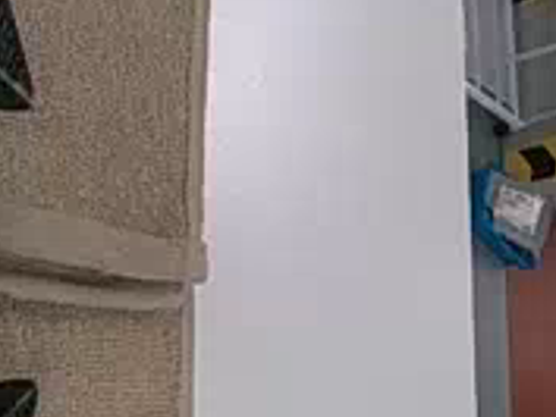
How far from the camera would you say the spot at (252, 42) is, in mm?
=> ~335 millimeters.
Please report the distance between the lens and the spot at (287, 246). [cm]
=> ~32.2 centimeters.
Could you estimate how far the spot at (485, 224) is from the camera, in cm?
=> ~200.6 centimeters.
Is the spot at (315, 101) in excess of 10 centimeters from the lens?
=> Yep.
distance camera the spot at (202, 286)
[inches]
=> ~11.2 inches.
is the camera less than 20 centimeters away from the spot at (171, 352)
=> Nope.
